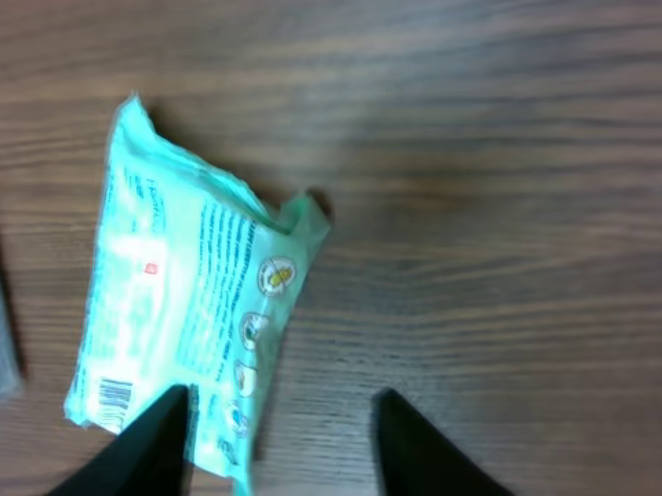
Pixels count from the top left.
- Where along the depth axis is the spot at pixel x=371, y=211, counting from the camera?
A. 15.0cm
B. 7.1cm
C. 1.6cm
D. 3.3cm
- A. 15.0cm
- How far are the spot at pixel x=371, y=211 and the spot at pixel x=512, y=345 from each other?
A. 6.5cm
B. 14.1cm
- A. 6.5cm
- Give me the depth of the spot at pixel x=413, y=77.
A. 20.1cm
B. 29.0cm
C. 9.7cm
D. 14.0cm
- D. 14.0cm
- For this image, is the spot at pixel x=421, y=266 less than 9cm away from the camera?
A. No
B. Yes
- A. No
- How far away does the spot at pixel x=497, y=93 sit from the point where this was shot?
A. 26.1cm
B. 13.8cm
C. 49.4cm
D. 7.3cm
- B. 13.8cm
- What's the camera depth reading for the spot at pixel x=477, y=320?
A. 10.5cm
B. 15.4cm
C. 22.6cm
- B. 15.4cm
- Could you estimate how far the spot at pixel x=269, y=438 is from the camera?
A. 17.3cm
B. 35.3cm
- A. 17.3cm
- The spot at pixel x=512, y=345: less than 10cm from camera?
A. No
B. Yes
- A. No
